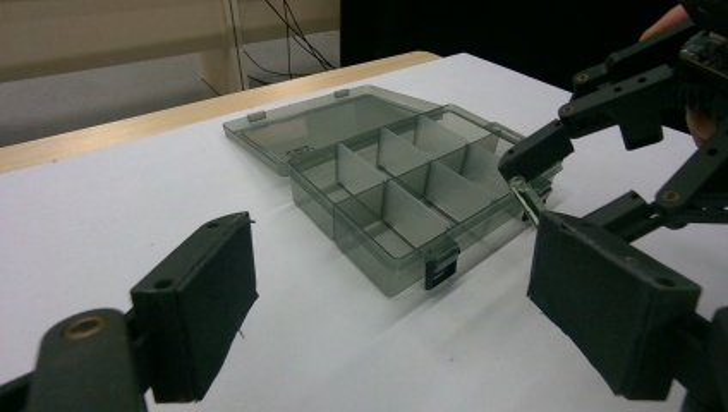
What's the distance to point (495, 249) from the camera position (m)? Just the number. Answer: 0.288
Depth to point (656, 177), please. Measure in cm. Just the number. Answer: 37.6
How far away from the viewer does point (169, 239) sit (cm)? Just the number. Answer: 27.8
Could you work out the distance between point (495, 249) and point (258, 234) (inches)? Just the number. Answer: 7.2
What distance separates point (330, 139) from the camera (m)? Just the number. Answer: 0.394
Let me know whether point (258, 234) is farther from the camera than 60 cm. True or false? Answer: False.
